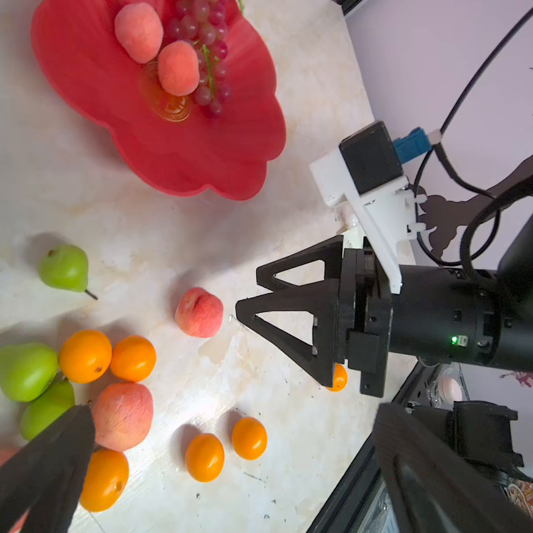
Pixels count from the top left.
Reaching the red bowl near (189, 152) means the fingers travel 4 cm left, 4 cm up and 26 cm forward.
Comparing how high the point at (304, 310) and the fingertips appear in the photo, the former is higher.
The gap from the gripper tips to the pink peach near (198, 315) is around 15 cm.
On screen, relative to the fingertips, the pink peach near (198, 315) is higher.
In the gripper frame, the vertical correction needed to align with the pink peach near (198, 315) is 6 cm down.
